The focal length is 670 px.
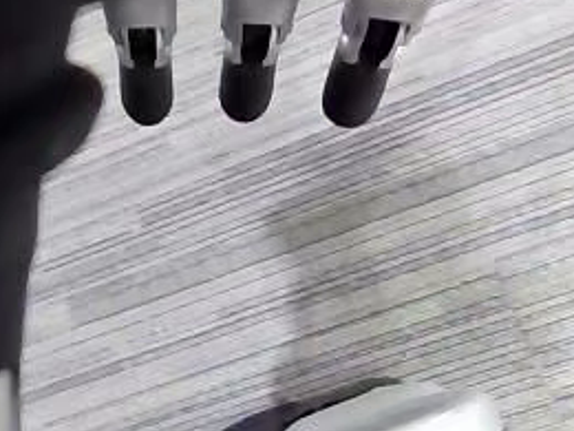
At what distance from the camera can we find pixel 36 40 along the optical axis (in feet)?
0.199

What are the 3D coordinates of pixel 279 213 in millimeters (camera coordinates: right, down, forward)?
(-9, -2, 644)

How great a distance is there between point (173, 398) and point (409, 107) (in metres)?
0.347

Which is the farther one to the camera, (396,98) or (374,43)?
(396,98)

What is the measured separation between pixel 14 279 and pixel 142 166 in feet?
1.991

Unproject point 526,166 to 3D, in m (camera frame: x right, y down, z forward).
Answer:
(0.200, -0.040, 0.637)

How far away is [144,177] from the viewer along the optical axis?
66.4 centimetres

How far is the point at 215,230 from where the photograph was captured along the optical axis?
0.644 m

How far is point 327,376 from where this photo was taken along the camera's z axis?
0.606m

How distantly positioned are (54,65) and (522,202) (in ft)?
1.989

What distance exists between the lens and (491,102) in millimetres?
652

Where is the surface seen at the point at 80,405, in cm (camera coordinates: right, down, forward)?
(-19.7, 18.4, 61.4)

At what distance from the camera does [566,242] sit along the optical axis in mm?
620

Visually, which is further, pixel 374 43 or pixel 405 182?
pixel 405 182

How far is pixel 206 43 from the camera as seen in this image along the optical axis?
693mm

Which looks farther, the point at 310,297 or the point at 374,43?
the point at 310,297

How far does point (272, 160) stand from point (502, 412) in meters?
0.291

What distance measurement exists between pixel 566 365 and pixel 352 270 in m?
0.181

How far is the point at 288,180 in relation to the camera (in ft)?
2.135

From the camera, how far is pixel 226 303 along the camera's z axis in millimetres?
627
